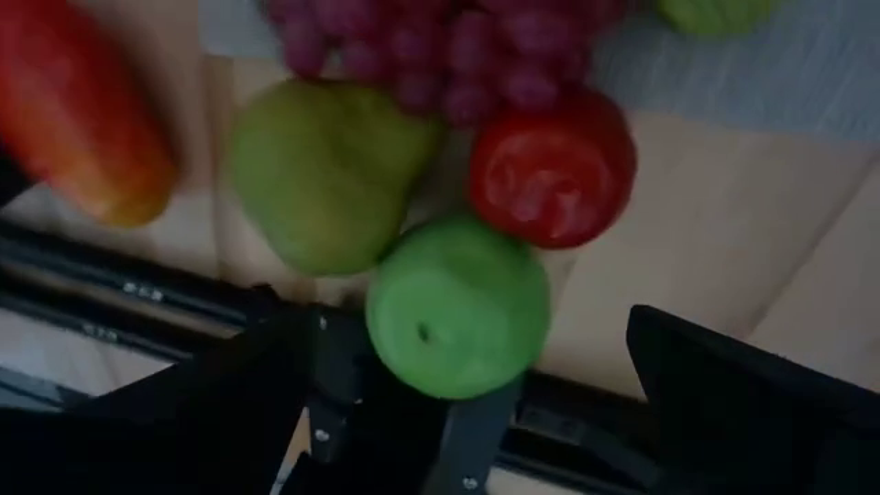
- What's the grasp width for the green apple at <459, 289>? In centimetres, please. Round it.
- about 7cm
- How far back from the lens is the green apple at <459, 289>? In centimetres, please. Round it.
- about 16cm
